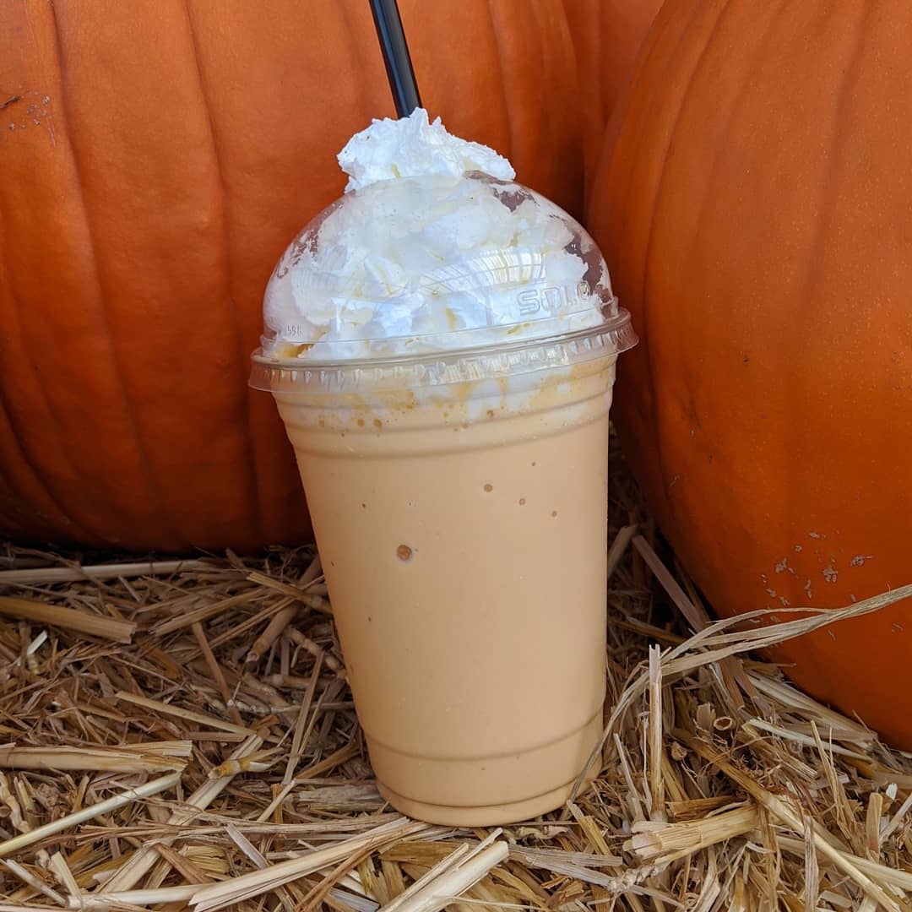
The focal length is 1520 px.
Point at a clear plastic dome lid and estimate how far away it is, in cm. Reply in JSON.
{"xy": [435, 275], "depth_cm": 39.2}
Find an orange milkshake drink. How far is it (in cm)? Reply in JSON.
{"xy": [453, 465], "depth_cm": 40.1}
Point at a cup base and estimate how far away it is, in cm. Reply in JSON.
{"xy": [486, 781], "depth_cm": 42.9}
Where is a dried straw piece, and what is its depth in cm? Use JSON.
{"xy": [177, 821], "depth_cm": 43.3}
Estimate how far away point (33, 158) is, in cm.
46.6
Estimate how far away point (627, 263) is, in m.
0.468
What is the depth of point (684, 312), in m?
0.439
